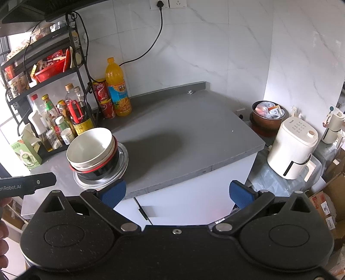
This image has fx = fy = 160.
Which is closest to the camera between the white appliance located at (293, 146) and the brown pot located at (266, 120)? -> The nearer one is the white appliance.
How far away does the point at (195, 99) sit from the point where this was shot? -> About 79.4 cm.
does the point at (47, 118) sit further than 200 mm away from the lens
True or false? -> True
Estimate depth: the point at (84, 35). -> I'd say 48.8 cm.
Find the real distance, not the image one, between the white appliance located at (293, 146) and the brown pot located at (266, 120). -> It's about 31.3 cm.
